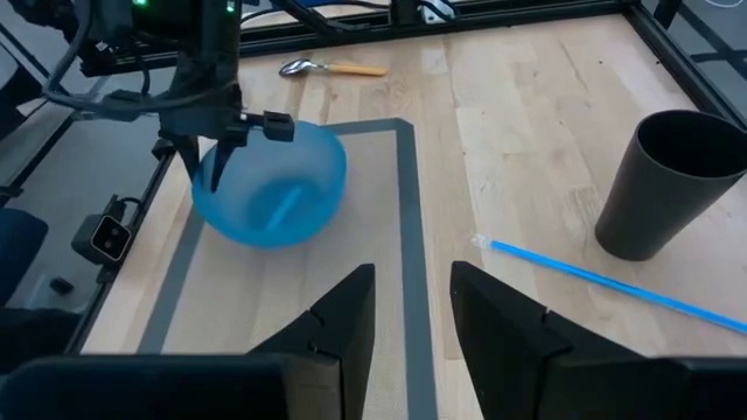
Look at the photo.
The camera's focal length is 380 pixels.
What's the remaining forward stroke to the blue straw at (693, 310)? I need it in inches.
7.1 in.
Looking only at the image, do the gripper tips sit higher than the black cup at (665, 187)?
No.
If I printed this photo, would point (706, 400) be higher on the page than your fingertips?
No.
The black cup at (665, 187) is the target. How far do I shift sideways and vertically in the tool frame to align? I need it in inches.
8.2 in right / 1.0 in down.
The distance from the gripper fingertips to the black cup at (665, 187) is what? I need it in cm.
27.2 cm.
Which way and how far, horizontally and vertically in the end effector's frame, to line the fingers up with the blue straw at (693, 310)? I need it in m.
0.268 m right / 0.140 m down.
